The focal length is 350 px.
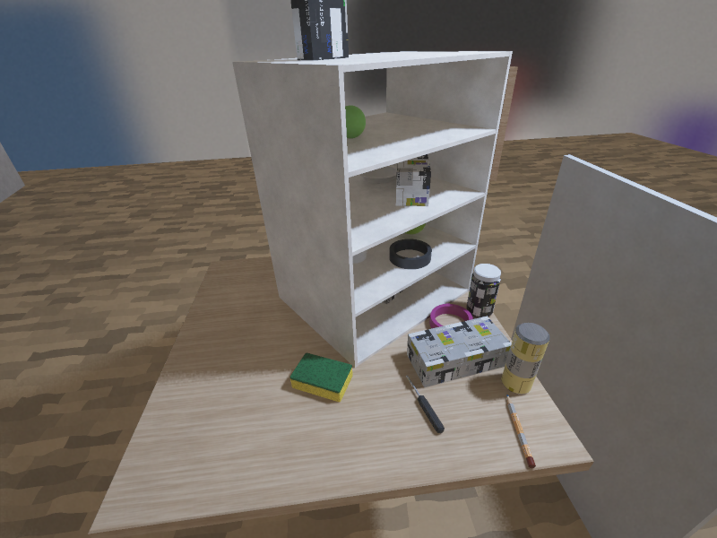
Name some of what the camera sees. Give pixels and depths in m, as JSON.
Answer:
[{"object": "jar", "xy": [483, 290], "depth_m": 0.766}, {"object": "can", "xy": [524, 357], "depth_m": 0.587}, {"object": "box", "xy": [413, 182], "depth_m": 0.679}, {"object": "pencil", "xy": [521, 434], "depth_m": 0.563}]

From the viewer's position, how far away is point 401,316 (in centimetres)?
81.6

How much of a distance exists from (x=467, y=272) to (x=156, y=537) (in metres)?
1.26

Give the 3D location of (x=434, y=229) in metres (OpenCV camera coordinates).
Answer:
(0.197, -0.104, 0.903)

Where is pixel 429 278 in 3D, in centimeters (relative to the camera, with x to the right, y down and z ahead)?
(19.4, 2.6, 94.4)

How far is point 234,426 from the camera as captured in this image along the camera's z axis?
603mm

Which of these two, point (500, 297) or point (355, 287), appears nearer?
point (355, 287)

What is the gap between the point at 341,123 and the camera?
1.472 ft

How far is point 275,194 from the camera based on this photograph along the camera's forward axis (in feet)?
2.25

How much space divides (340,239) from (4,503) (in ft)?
5.23

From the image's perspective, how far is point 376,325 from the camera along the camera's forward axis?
0.80m

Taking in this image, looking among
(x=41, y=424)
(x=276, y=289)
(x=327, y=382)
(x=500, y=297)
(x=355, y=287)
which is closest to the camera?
(x=327, y=382)

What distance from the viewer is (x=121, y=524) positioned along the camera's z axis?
0.48 meters

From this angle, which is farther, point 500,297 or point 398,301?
point 500,297

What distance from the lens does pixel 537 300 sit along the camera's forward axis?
1.23 meters

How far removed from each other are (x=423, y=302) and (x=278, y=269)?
36.4cm

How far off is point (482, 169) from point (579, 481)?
3.408 ft

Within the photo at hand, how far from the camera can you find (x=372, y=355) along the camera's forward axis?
28.61 inches
